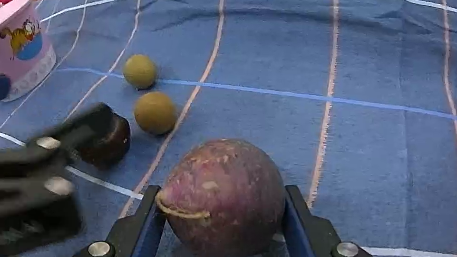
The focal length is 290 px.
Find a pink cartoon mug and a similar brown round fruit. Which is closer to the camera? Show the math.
Pink cartoon mug: pixel (9, 44), depth ≈ 22.1 cm
Similar brown round fruit: pixel (154, 108), depth ≈ 17.1 cm
Depths: 17.1 < 22.1
Closer to the camera: similar brown round fruit
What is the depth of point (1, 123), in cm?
22.7
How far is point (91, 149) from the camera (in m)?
0.154
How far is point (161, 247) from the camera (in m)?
0.130
